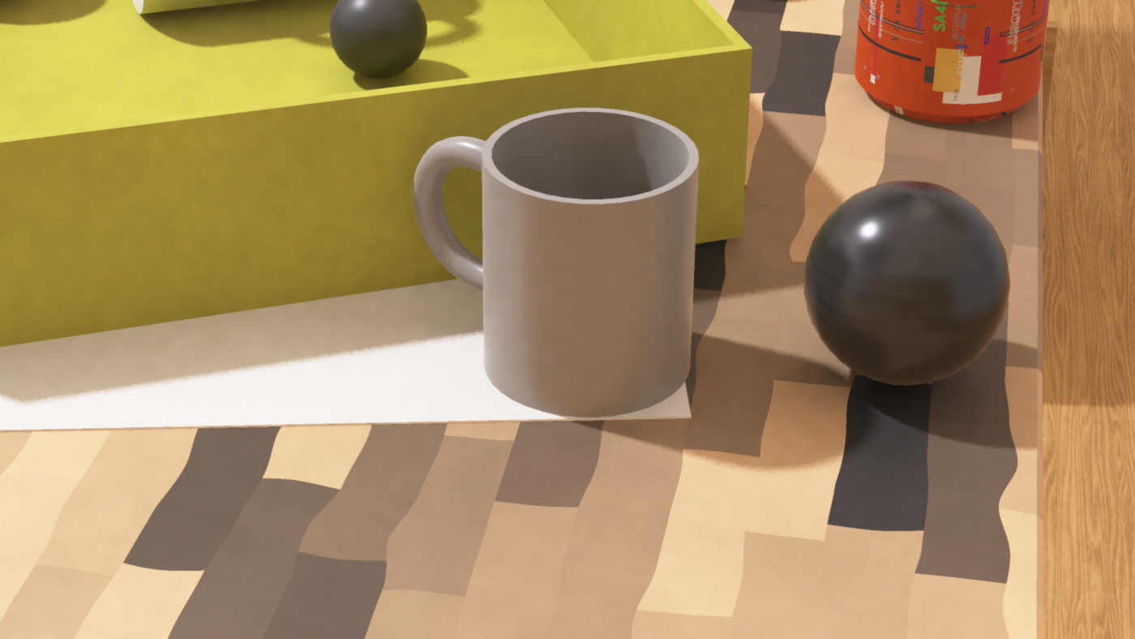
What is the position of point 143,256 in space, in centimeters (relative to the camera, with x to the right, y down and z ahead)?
(-14.2, -2.1, 80.2)

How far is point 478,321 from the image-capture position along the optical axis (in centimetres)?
81.9

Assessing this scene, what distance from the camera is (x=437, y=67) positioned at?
994 mm

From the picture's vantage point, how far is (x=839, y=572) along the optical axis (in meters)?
0.698

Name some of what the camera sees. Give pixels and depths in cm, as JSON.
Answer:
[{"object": "mug", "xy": [576, 261], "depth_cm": 73.9}]

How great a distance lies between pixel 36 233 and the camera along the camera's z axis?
0.785 metres

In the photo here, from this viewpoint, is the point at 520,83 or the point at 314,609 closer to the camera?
the point at 314,609

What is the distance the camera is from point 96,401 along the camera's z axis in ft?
2.534

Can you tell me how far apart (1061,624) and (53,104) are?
116.7cm

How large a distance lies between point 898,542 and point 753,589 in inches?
1.99

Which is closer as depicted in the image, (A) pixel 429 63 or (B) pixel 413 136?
(B) pixel 413 136

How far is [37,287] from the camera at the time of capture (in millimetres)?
795

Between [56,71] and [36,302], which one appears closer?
[36,302]

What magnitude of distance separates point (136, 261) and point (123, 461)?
0.086 meters

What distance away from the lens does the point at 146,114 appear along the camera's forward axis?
37.48 inches

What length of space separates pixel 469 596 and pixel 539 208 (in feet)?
0.409

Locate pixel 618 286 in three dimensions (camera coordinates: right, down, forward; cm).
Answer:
(1.6, -1.0, 74.4)

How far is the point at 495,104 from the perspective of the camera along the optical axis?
32.11 inches
